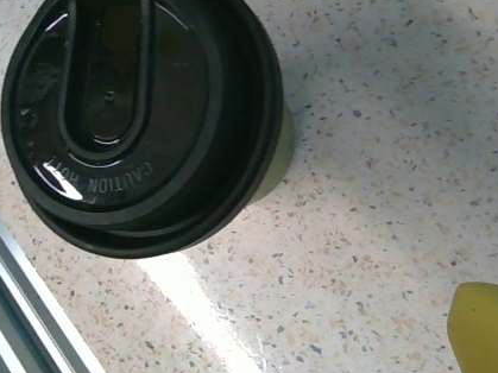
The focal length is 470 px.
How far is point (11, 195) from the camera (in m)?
0.283
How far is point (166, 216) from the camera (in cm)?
12.0
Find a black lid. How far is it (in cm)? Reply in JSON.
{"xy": [131, 90], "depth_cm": 12.4}
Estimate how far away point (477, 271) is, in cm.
19.4
